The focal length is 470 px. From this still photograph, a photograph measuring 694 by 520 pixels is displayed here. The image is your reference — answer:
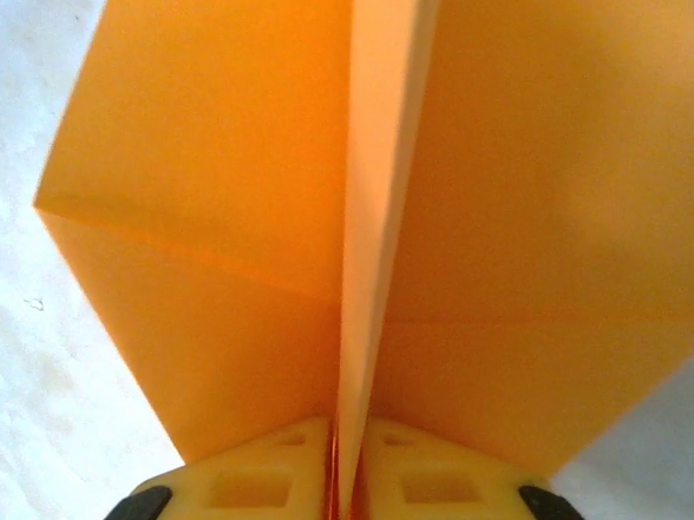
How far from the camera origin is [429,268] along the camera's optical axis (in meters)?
0.07

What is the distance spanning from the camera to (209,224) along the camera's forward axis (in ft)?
0.22

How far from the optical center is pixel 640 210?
0.241 ft

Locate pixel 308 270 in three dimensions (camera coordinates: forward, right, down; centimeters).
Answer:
(7.1, -0.6, 0.2)

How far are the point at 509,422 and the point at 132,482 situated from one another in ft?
0.36

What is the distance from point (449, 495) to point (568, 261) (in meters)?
0.04

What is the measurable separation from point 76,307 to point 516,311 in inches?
4.39

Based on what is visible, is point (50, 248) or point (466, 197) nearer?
point (466, 197)

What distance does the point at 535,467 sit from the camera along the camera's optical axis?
0.272 feet

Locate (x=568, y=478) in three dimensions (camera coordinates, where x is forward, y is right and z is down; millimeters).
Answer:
(85, 41, 40)

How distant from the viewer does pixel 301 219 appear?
0.07 m

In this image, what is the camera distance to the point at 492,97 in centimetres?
7.2

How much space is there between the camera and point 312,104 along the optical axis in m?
0.07

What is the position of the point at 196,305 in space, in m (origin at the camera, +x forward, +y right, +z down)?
(0.069, -0.023, 0.007)

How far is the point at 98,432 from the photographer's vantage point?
0.13 metres

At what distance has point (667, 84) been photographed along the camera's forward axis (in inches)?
2.71

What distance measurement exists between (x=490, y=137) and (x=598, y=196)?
0.02 metres

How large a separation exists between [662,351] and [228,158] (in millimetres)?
75

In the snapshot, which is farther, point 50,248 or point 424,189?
point 50,248

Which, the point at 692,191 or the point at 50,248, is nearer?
the point at 692,191

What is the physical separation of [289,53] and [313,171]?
0.057 ft
